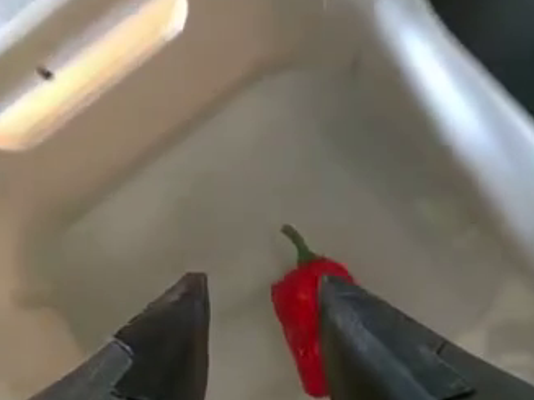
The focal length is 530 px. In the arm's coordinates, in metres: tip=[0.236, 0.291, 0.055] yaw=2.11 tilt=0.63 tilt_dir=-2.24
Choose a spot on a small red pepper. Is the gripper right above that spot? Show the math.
Small red pepper: at (302, 325)
Where the gripper would land: (293, 309)
Gap right in the image ≈ 0.002 m
Gap up in the image ≈ -0.004 m
Image right, in the arm's axes = (cos(yaw), sin(yaw)) = (cos(2.11), sin(2.11)) = (-0.513, 0.858)
Image up, in the arm's axes = (-sin(yaw), cos(yaw)) = (-0.858, -0.513)
Move = gap right × image right + gap up × image up = 0.002 × (-0.513, 0.858) + (-0.004) × (-0.858, -0.513) = (0.002, 0.004) m
Target = tip + move = (0.236, 0.291) + (0.002, 0.004) = (0.238, 0.295) m
Distance to move = √(0.002² + 0.004²) = 0.004 m
Lined up (within 0.02 m)? 0.004 < 0.02, so yes
